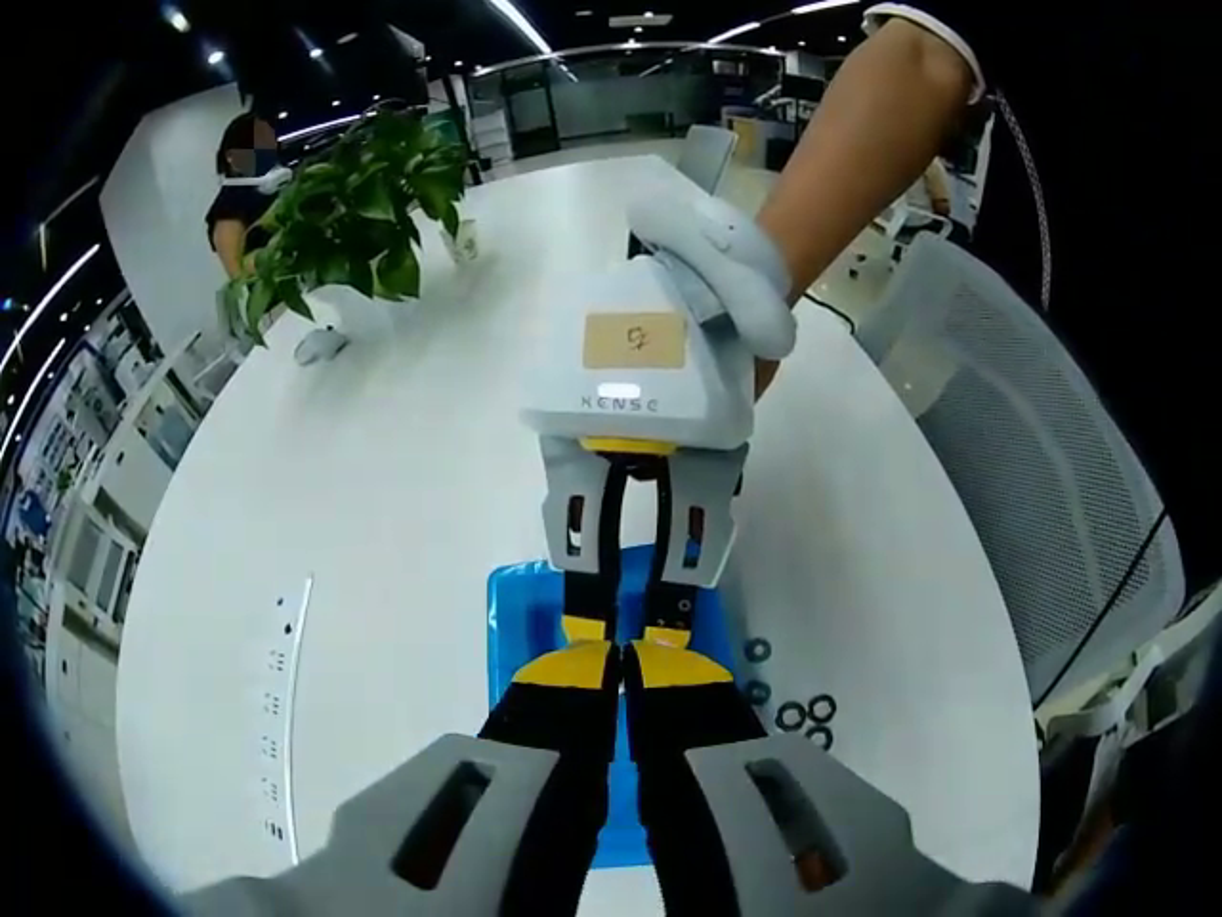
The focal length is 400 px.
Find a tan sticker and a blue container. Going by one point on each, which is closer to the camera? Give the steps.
Tan sticker: at (621, 339), depth ≈ 9.7 cm
Blue container: at (524, 591), depth ≈ 22.5 cm
Comparison: 9.7 < 22.5
Closer: tan sticker
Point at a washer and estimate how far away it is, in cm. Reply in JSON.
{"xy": [787, 725], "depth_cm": 18.3}
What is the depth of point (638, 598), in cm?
24.0
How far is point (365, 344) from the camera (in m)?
0.52
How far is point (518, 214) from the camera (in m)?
0.84
